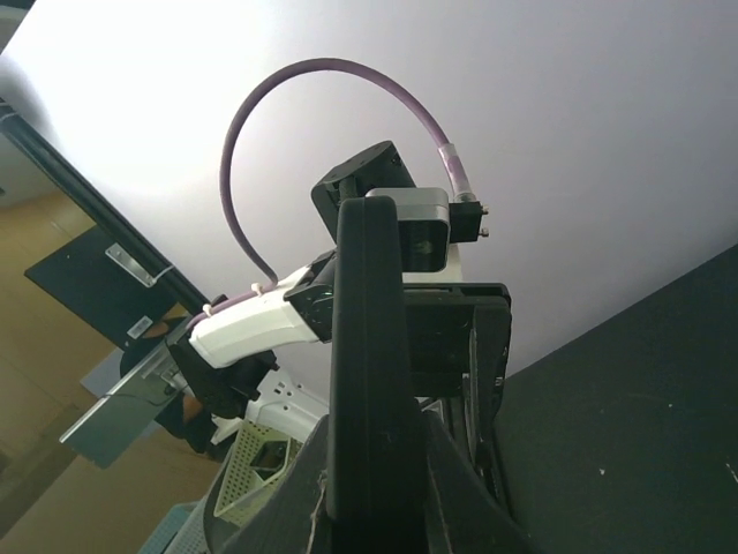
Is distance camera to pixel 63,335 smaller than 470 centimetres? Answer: Yes.
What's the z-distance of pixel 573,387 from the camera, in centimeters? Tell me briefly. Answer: 65.7 centimetres or so.
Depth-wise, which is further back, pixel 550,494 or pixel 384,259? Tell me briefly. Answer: The farther one is pixel 550,494.
